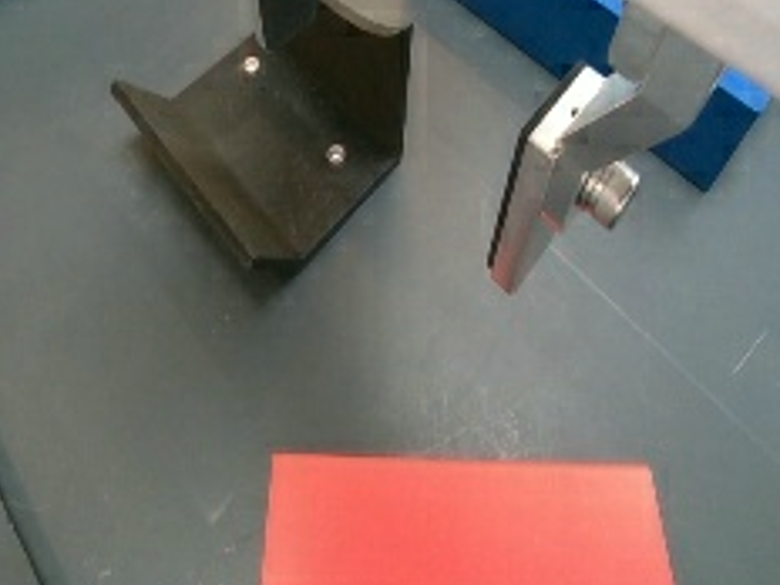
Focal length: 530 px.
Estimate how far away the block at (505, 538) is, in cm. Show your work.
Physical size ≈ 14.8 cm
Opposite edges: (268, 530), (664, 545)
Size in pixels = √((664 − 268)² + (545 − 530)²) = 396 px
Depth = focal length × physical size / size in pixels = 530 × 14.8 / 396 = 19.8 cm
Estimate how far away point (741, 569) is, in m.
0.21
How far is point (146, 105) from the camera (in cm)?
28.1
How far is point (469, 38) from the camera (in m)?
0.35
